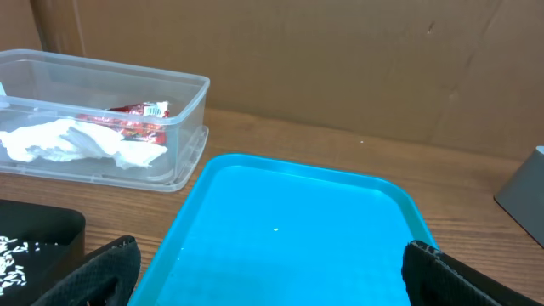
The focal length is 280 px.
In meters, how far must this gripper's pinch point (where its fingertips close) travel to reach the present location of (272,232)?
0.24

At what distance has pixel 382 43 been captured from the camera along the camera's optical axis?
52.0cm

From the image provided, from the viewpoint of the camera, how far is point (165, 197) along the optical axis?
350 mm

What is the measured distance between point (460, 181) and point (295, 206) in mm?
338

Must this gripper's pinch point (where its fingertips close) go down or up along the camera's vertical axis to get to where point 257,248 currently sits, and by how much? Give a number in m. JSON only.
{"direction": "down", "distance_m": 0.069}

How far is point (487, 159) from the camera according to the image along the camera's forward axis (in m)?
0.60

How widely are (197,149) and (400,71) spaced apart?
41.7 centimetres

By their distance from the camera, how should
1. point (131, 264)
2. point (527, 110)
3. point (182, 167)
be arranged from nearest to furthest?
point (131, 264), point (182, 167), point (527, 110)

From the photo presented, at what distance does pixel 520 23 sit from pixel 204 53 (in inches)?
23.06

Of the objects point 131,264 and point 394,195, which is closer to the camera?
point 131,264

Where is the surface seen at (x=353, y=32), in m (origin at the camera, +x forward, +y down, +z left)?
(0.514, -0.227, -0.149)

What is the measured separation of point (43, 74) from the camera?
17.31 inches

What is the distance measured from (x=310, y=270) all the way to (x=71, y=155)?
0.32m

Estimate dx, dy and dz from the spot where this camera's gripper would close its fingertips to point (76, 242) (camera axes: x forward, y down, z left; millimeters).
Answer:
(138, 42, 167)

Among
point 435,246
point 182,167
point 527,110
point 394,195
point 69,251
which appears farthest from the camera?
point 527,110

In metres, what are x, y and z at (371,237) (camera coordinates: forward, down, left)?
(0.340, 0.104, -0.122)

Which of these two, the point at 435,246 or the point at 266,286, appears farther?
the point at 435,246

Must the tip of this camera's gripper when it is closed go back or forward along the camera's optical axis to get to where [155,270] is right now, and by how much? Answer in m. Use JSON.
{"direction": "forward", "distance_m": 0.151}

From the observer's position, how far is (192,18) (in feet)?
1.71

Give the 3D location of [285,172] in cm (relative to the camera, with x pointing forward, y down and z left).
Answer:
(42.8, 2.9, -1.8)

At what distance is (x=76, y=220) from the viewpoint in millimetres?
253

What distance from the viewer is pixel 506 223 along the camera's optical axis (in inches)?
16.23

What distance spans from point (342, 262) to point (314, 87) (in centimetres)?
37.3

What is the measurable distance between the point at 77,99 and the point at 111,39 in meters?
0.17

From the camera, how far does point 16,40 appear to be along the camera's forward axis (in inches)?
20.15

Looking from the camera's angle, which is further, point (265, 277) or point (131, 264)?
point (265, 277)

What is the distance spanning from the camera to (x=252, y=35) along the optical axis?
1.737 feet
